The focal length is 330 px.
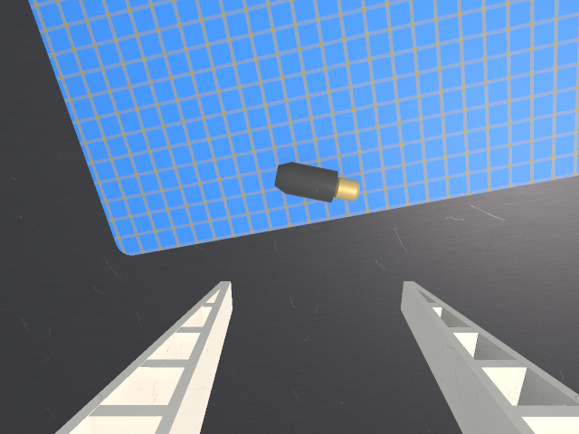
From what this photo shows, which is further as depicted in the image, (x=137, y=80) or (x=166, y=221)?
(x=166, y=221)

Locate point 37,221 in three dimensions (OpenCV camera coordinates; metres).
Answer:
(-0.159, 0.003, 0.210)

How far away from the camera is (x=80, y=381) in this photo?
0.798 feet

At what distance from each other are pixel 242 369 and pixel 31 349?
151 millimetres

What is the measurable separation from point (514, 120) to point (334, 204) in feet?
0.360

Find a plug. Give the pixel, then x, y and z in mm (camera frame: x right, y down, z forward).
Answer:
[315, 183], at (14, -18, 180)

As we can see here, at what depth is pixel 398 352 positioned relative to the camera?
0.754 ft

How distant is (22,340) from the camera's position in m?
0.235

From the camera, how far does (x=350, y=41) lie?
0.580 feet

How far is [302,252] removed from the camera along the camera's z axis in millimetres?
211

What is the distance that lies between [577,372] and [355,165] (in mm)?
215

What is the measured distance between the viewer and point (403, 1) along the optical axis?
0.171 metres

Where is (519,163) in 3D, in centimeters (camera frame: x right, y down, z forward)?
(13.3, -3.1, 19.2)

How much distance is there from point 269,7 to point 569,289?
9.80 inches

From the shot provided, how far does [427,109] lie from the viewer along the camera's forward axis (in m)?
0.185

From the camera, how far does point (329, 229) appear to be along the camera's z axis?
0.677ft

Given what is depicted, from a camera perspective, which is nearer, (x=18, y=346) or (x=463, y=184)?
(x=463, y=184)

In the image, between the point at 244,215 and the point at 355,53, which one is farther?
the point at 244,215
